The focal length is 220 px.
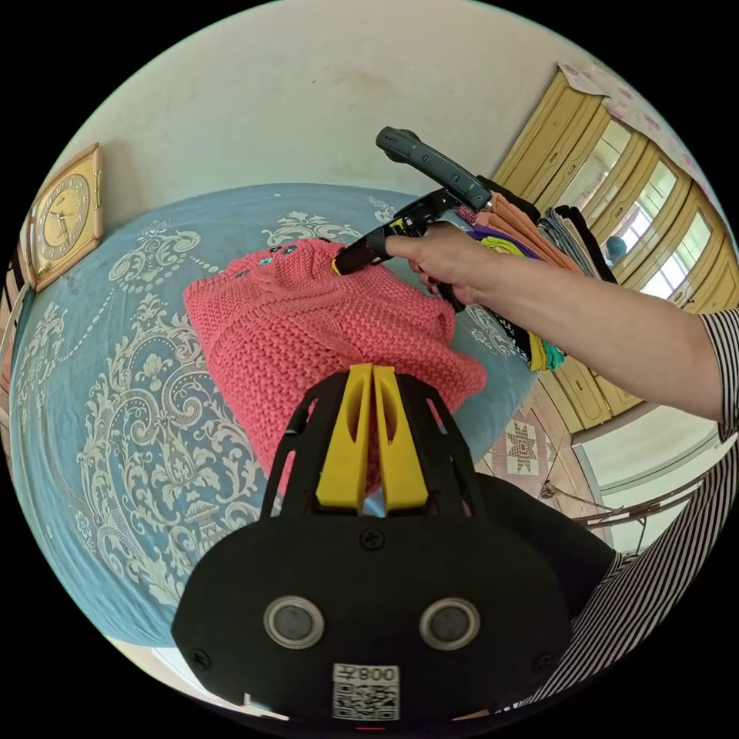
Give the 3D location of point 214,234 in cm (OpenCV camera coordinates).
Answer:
(-36.8, -33.2, 35.9)

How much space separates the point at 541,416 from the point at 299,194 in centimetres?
191.9

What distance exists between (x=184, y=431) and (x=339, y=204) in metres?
0.77

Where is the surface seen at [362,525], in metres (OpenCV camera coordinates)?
(-0.002, 0.040, 0.050)

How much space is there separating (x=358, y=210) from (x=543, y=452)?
1.73m

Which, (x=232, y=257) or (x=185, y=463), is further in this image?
(x=232, y=257)

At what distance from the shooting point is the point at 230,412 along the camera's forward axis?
0.23 metres

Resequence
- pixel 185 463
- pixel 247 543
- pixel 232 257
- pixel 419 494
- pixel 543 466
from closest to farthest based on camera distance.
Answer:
1. pixel 247 543
2. pixel 419 494
3. pixel 185 463
4. pixel 232 257
5. pixel 543 466

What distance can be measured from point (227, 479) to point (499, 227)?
0.77 meters

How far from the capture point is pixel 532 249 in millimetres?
381

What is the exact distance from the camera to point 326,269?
10.73 inches

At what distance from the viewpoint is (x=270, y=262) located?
10.51 inches

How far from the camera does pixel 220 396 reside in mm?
235

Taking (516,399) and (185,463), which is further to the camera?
(516,399)

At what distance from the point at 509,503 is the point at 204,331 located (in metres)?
0.46

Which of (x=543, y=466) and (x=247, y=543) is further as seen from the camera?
(x=543, y=466)

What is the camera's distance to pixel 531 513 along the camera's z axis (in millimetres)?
219

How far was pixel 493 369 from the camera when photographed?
0.40 meters

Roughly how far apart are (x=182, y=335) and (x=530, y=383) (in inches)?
27.61

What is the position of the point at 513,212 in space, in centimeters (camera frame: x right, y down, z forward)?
(37.6, -42.9, 39.4)

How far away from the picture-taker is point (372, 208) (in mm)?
650

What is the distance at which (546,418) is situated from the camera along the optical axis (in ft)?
4.27

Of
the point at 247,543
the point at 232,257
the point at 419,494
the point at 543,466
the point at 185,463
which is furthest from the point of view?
the point at 543,466
